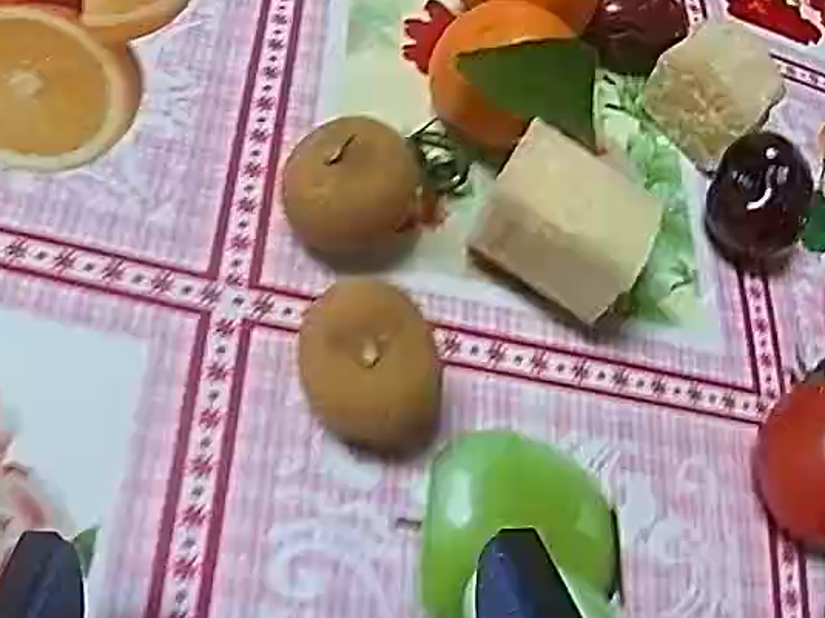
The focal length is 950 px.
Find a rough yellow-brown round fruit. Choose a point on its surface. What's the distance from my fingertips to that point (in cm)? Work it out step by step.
Where the fingertips would meet: pixel (275, 555), depth: about 13.1 cm
Rough yellow-brown round fruit: pixel (370, 370), depth: about 15.9 cm
Ahead = object depth - fingertip depth = 15.9 - 13.1 = 2.8 cm
Right of the fingertips: about 1.6 cm
Down from the fingertips: about -2.4 cm
Total distance = sqrt(ahead^2 + right^2 + down^2) = sqrt(2.8^2 + 1.6^2 + (-2.4)^2) = 4.0 cm
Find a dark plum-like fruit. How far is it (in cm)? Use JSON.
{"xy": [756, 210], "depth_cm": 20.0}
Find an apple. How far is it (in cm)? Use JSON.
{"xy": [491, 481], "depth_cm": 17.3}
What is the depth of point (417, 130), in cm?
21.4
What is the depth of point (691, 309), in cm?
20.5
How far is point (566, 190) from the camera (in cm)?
17.5
